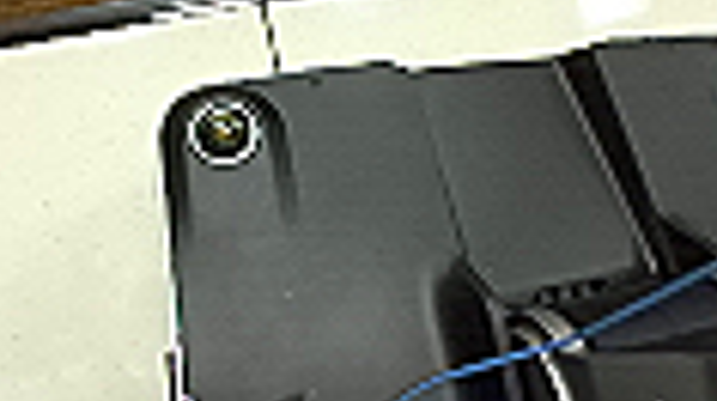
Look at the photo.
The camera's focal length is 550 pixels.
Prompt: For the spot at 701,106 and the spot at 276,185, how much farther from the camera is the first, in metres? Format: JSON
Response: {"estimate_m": 0.086}

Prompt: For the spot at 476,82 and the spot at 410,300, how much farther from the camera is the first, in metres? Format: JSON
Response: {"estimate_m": 0.120}

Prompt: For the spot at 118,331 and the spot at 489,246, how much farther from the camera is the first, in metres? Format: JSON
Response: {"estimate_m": 0.201}

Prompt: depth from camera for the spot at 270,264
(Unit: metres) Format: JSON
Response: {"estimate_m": 0.425}

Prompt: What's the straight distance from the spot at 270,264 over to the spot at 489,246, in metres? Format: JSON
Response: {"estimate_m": 0.186}

